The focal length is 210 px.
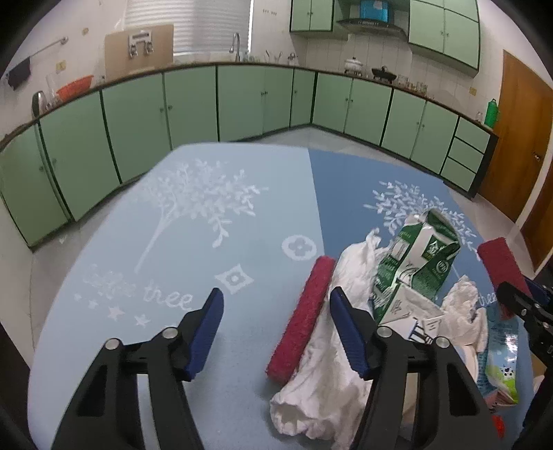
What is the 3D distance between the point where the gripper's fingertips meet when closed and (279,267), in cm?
4.9

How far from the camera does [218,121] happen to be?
1.47m

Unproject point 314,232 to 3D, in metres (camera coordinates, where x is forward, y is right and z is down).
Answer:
(0.212, 0.038, -0.003)

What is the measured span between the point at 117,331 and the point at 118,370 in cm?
10.5

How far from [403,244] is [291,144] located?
6.064 ft

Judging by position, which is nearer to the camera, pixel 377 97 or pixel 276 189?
pixel 276 189

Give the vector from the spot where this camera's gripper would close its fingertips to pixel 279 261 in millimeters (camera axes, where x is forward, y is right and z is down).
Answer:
(53, 3, -12)

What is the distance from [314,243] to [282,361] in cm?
12.9

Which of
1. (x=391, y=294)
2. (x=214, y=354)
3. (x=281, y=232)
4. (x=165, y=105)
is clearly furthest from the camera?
(x=165, y=105)

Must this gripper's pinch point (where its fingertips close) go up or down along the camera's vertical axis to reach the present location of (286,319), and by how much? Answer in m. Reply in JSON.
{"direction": "down", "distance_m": 0.026}

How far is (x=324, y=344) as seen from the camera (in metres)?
0.10

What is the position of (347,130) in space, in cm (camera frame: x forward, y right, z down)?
(209.7, 80.7, -119.0)

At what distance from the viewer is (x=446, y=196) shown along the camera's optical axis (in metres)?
0.31

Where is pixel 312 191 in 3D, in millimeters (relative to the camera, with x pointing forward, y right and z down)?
(269, 46, -57)

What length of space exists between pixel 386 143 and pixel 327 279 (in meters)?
2.30

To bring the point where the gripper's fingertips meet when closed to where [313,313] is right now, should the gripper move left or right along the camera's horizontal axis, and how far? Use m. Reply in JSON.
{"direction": "right", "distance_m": 0.020}

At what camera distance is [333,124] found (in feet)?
7.15

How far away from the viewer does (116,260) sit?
0.545 feet

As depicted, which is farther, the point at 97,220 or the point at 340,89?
the point at 340,89

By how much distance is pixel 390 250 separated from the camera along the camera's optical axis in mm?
179

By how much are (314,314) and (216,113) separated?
1712 millimetres

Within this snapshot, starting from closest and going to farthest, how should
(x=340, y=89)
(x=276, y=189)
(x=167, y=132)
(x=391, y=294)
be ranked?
(x=391, y=294) < (x=276, y=189) < (x=167, y=132) < (x=340, y=89)

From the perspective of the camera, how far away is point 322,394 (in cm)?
8.1

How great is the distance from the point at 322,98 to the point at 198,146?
231.8cm

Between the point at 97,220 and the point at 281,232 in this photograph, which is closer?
the point at 281,232

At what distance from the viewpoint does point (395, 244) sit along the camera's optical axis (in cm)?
17.7

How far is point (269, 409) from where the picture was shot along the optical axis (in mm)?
96
